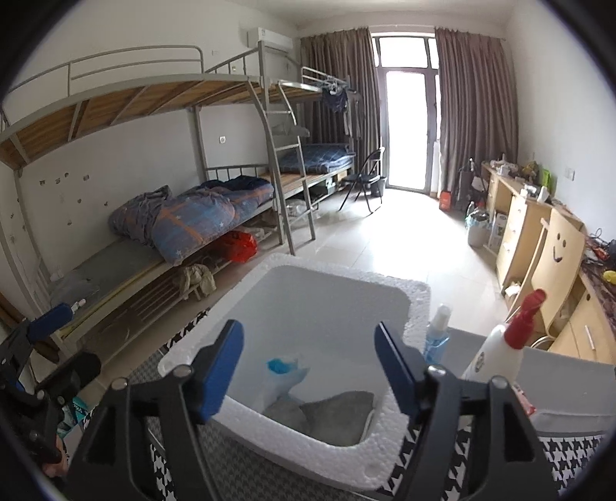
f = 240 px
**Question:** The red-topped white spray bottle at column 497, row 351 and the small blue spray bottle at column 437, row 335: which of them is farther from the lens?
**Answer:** small blue spray bottle

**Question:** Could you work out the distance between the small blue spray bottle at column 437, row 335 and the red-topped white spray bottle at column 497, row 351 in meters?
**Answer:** 0.08

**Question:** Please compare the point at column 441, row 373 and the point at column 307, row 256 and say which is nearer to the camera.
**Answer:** point at column 441, row 373

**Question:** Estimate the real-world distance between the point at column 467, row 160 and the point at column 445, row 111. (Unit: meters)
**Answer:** 0.71

